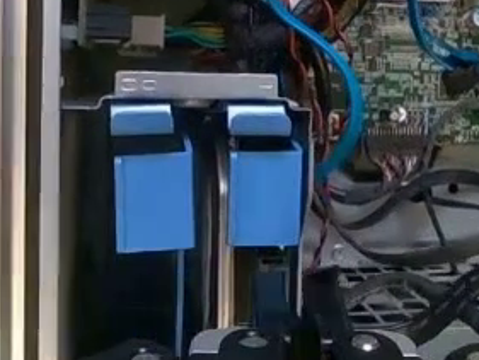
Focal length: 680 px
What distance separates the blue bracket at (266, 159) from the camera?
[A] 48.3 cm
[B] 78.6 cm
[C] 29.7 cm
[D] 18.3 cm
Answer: [D]
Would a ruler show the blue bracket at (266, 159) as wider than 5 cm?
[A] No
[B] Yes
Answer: [A]
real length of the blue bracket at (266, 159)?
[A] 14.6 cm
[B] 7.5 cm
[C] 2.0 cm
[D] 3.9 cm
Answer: [D]
